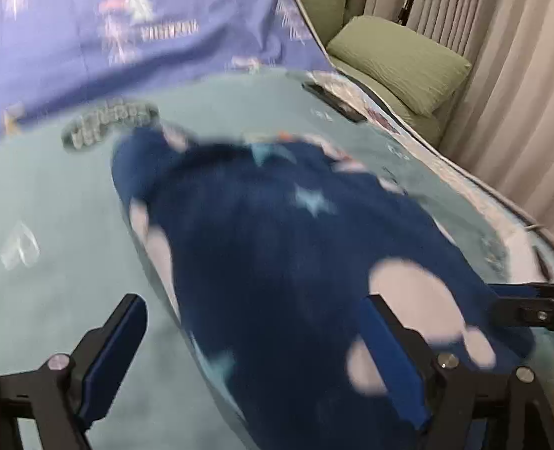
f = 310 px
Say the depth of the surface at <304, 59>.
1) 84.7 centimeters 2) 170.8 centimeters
1
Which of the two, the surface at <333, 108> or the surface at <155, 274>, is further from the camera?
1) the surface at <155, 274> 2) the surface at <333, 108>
2
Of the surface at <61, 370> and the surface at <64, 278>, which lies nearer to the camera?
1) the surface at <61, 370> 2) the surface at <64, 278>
1
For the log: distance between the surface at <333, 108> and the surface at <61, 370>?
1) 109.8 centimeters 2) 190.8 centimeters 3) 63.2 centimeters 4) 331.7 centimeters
3
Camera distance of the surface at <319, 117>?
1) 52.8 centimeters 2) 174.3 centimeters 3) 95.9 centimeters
1
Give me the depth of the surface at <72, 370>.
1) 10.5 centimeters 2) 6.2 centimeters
2
